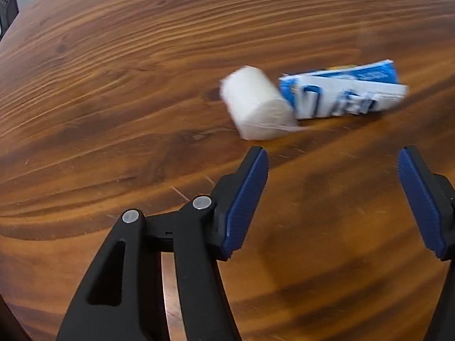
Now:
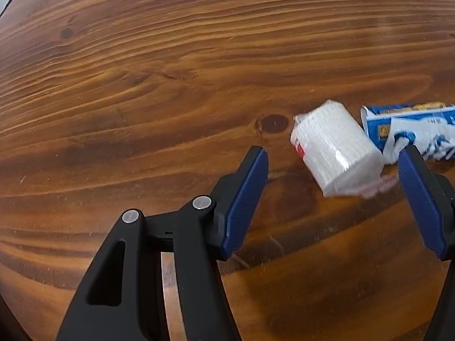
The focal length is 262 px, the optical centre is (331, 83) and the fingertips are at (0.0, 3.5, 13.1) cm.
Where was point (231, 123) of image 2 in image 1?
[185, 97]
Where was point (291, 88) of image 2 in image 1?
[233, 68]
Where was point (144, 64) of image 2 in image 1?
[123, 63]
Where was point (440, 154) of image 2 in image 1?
[354, 108]
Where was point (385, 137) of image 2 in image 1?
[295, 92]
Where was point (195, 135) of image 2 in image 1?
[157, 108]
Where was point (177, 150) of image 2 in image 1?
[144, 120]
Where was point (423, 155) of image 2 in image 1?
[337, 109]
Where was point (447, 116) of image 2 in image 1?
[356, 73]
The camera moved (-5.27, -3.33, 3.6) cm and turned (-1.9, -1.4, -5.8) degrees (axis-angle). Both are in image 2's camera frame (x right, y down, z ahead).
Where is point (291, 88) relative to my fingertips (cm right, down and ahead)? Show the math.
In image 1: (233, 68)
Lens distortion: too large to triangulate
Estimated depth ≈ 18.9 cm
Right of the camera = (x - centre x) · depth / focal length = (291 - 331) · 18.9 / 262 = -2.9 cm
Down from the camera = (y - centre y) · depth / focal length = (88 - 83) · 18.9 / 262 = 0.4 cm
From the fingertips = (right, down, depth) - fingertips = (-2.9, 0.4, 18.9) - (0.0, 3.5, 13.1) = (-2.9, -3.1, 5.8) cm
Would the fingertips close on that exact spot? no
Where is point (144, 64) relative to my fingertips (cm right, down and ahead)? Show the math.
In image 1: (123, 63)
Lens distortion: too large to triangulate
Estimated depth ≈ 17.5 cm
Right of the camera ≈ -15.4 cm
Down from the camera ≈ -1.5 cm
From the fingertips = (right, down, depth) - fingertips = (-15.4, -1.5, 17.5) - (0.0, 3.5, 13.1) = (-15.4, -5.0, 4.4) cm
Would the fingertips close on that exact spot? no
